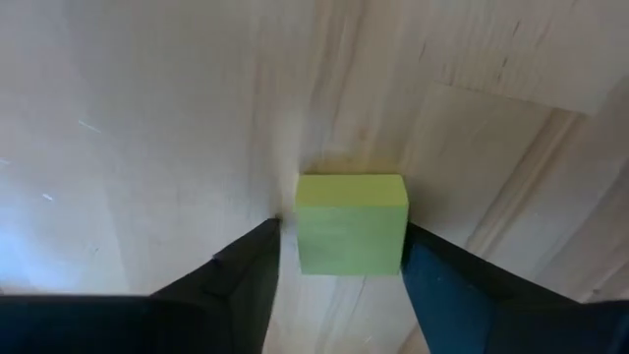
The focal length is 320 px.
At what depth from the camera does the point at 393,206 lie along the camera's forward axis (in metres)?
0.080

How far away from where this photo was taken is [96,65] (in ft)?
0.250

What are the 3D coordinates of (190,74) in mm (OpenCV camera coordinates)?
(-31, -26, 77)

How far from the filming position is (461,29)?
2.70 inches

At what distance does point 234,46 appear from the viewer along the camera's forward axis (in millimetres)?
73

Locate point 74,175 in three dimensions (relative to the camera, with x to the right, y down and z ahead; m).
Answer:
(-0.073, -0.001, 0.095)

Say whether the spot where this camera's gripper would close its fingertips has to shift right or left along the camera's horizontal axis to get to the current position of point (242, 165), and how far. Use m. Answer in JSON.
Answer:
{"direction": "left", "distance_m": 0.031}

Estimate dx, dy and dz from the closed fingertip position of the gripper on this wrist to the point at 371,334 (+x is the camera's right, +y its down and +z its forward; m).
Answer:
(0.013, 0.047, 0.026)

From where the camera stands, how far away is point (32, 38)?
0.241ft

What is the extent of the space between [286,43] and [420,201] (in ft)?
0.189

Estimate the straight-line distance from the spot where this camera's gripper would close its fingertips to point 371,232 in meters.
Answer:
0.026

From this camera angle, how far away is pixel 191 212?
0.101m

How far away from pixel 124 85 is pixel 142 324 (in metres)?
0.066

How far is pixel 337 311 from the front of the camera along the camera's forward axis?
0.415 feet

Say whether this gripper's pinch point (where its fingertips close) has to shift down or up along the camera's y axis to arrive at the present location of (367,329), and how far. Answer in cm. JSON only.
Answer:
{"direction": "down", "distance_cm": 4.4}

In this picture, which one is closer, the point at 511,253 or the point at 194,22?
the point at 194,22

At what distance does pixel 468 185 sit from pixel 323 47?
2.19 inches

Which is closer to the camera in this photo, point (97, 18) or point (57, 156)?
point (97, 18)

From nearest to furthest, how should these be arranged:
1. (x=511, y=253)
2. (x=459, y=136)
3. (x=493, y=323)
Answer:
1. (x=493, y=323)
2. (x=459, y=136)
3. (x=511, y=253)

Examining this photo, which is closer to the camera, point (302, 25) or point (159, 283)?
point (302, 25)

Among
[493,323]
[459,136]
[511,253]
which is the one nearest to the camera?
[493,323]

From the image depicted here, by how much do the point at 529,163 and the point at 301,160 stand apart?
0.062 m

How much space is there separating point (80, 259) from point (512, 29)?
0.151 metres

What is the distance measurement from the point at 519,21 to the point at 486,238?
64 mm

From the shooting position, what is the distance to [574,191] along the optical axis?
91mm

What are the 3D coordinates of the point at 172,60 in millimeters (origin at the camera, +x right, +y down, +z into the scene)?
(-34, -28, 75)

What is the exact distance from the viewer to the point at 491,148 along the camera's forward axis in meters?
0.084
